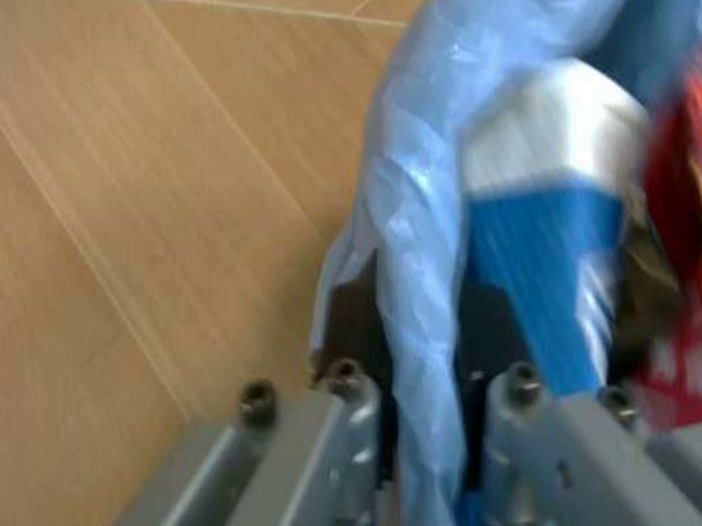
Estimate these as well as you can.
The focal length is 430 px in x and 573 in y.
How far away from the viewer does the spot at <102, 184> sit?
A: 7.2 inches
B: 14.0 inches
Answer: B
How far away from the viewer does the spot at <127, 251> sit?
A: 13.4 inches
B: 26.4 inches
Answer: A
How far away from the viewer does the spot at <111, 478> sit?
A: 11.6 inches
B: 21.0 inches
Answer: A
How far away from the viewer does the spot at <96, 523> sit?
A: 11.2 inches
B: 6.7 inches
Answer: A
